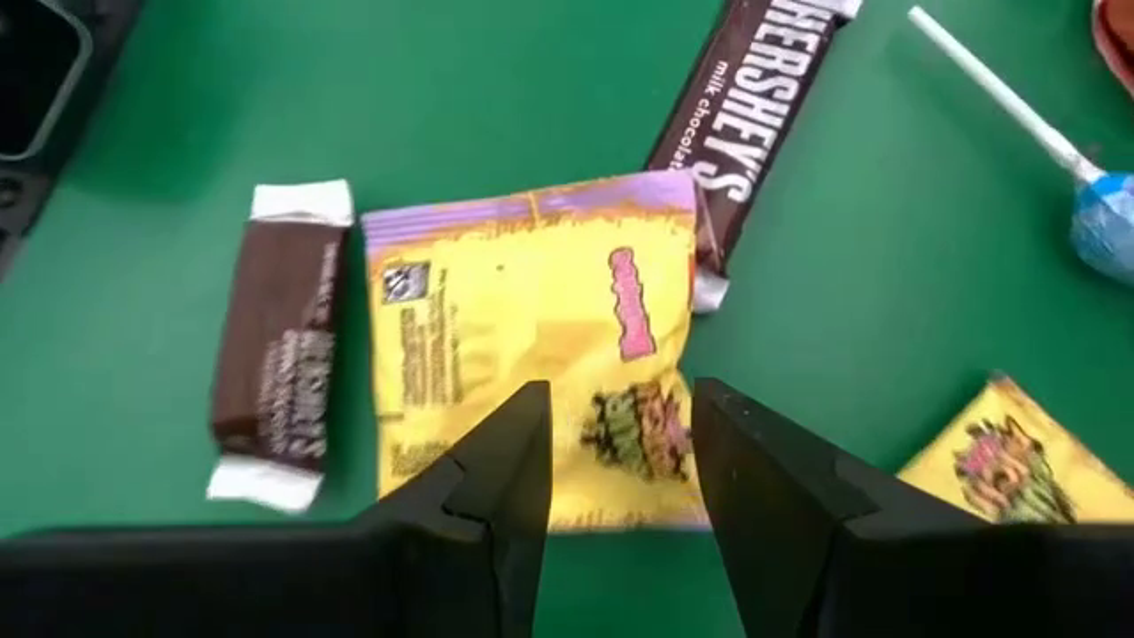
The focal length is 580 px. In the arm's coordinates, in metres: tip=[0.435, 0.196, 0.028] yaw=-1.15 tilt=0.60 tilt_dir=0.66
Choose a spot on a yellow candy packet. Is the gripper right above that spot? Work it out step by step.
Yellow candy packet: pixel (530, 337)
Where the gripper would land: (623, 417)
Gap right in the image ≈ -0.019 m
Gap up in the image ≈ 0.017 m
Image right, in the arm's axes = (cos(yaw), sin(yaw)) = (cos(-1.15), sin(-1.15)) = (0.408, -0.913)
Image up, in the arm's axes = (-sin(yaw), cos(yaw)) = (0.913, 0.408)
Move = gap right × image right + gap up × image up = -0.019 × (0.408, -0.913) + 0.017 × (0.913, 0.408) = (0.008, 0.024) m
New position = tip + move = (0.435, 0.196) + (0.008, 0.024) = (0.443, 0.220) m
Length of the move = √(0.008² + 0.024²) = 0.025 m
Lined up (within 0.02 m)? 0.025 ≥ 0.02, so no
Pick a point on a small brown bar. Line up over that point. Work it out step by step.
Small brown bar: pixel (284, 346)
Where the gripper would land: (623, 417)
Gap right in the image ≈ -0.078 m
Gap up in the image ≈ 0.017 m
Image right, in the arm's axes = (cos(yaw), sin(yaw)) = (cos(-1.15), sin(-1.15)) = (0.408, -0.913)
Image up, in the arm's axes = (-sin(yaw), cos(yaw)) = (0.913, 0.408)
Move = gap right × image right + gap up × image up = -0.078 × (0.408, -0.913) + 0.017 × (0.913, 0.408) = (-0.016, 0.078) m
New position = tip + move = (0.435, 0.196) + (-0.016, 0.078) = (0.419, 0.274) m
Length of the move = √((-0.016)² + 0.078²) = 0.080 m
Lined up to begin with (within 0.02 m)? 0.080 ≥ 0.02, so no
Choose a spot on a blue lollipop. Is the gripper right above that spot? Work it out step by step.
Blue lollipop: pixel (1097, 224)
Where the gripper would land: (623, 417)
Gap right in the image ≈ 0.096 m
Gap up in the image ≈ 0.038 m
Image right, in the arm's axes = (cos(yaw), sin(yaw)) = (cos(-1.15), sin(-1.15)) = (0.408, -0.913)
Image up, in the arm's axes = (-sin(yaw), cos(yaw)) = (0.913, 0.408)
Move = gap right × image right + gap up × image up = 0.096 × (0.408, -0.913) + 0.038 × (0.913, 0.408) = (0.074, -0.072) m
New position = tip + move = (0.435, 0.196) + (0.074, -0.072) = (0.509, 0.124) m
Length of the move = √(0.074² + (-0.072)²) = 0.103 m
Lined up (within 0.02 m)? 0.103 ≥ 0.02, so no
